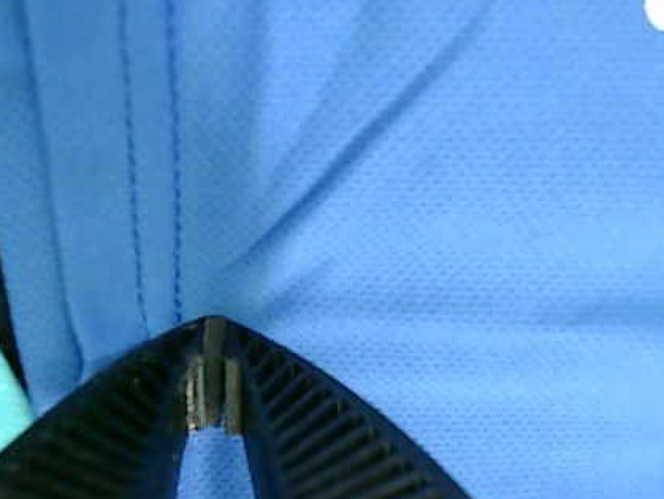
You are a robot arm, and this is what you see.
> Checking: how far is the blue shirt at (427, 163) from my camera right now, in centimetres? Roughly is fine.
13 centimetres
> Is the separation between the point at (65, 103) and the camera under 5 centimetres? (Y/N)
N
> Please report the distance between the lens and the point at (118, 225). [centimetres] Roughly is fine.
13 centimetres
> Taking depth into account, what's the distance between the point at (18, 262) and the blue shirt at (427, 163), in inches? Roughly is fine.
3 inches
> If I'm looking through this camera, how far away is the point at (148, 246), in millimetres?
130 millimetres
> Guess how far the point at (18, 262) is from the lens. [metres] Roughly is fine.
0.13 metres
